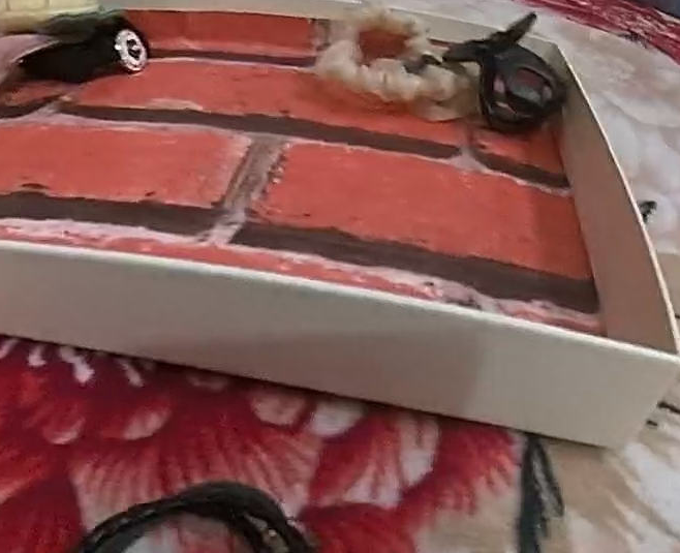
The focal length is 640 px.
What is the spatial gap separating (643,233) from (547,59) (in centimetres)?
18.0

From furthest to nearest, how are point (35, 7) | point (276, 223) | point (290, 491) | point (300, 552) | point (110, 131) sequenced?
point (35, 7) → point (110, 131) → point (276, 223) → point (290, 491) → point (300, 552)

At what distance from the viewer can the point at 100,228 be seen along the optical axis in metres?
0.195

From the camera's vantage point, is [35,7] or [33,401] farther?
[35,7]

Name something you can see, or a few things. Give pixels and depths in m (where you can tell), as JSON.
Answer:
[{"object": "white tray", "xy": [207, 304], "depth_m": 0.138}, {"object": "black leather bracelet", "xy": [227, 521]}]

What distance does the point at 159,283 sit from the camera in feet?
0.445

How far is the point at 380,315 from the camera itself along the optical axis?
5.24 inches

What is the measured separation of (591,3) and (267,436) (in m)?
0.589

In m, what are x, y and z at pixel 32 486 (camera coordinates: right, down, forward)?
(-0.070, 0.044, 0.126)

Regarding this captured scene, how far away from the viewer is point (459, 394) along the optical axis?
14.5 cm

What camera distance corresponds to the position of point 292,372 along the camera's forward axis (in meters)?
0.149

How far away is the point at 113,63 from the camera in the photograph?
0.958ft

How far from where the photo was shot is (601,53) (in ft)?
1.279

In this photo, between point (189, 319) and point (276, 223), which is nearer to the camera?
point (189, 319)

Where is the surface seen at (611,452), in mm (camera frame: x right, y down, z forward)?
(71, 42, 150)

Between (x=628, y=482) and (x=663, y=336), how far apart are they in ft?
0.125

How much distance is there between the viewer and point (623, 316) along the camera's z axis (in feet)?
0.543

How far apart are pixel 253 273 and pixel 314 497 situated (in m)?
0.050
